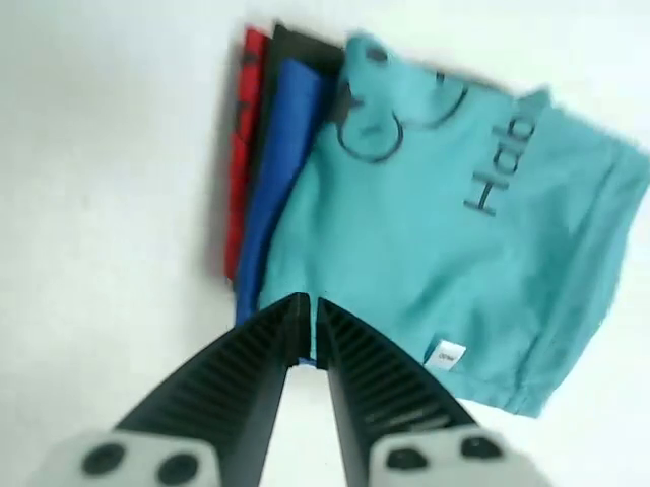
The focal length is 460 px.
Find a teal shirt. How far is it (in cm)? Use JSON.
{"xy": [447, 233], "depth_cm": 21.6}
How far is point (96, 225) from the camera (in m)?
0.25
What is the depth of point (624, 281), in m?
0.32
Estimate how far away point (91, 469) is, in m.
0.07
